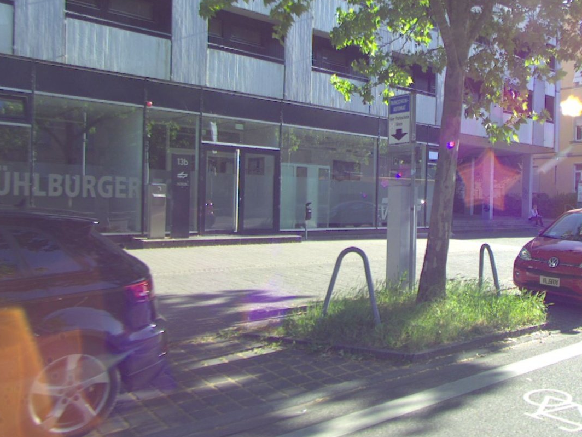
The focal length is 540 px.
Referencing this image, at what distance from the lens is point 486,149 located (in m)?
28.1

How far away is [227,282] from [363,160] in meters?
15.1

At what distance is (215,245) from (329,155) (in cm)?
953

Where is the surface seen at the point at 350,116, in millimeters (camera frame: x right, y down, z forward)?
(1955, -3179, 17360)

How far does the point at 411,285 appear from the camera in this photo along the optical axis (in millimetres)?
7489

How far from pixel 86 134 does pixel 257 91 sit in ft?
17.7

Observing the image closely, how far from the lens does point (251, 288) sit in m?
8.40

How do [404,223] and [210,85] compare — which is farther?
[210,85]

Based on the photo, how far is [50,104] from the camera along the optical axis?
1386 centimetres

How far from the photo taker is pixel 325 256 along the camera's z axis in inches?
500

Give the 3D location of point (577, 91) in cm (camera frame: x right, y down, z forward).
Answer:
(2225, -947, 4012)

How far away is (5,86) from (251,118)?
5.91 metres

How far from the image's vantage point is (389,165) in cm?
2333

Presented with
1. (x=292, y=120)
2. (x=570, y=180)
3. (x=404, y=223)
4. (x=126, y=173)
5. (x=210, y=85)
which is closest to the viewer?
(x=404, y=223)

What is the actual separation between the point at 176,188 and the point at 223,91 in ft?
9.71

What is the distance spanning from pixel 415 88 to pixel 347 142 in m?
12.9

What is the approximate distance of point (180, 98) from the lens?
1398cm

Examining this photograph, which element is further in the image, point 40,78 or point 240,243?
point 240,243

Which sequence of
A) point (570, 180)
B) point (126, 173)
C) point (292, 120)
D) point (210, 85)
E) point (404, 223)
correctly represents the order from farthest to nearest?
point (570, 180) → point (292, 120) → point (210, 85) → point (126, 173) → point (404, 223)

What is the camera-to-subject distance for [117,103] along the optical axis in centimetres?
1358

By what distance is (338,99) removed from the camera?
19.7 metres

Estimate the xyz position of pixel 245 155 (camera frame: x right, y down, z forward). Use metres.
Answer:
(-1.24, -1.66, 15.11)

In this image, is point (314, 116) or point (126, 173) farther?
point (314, 116)
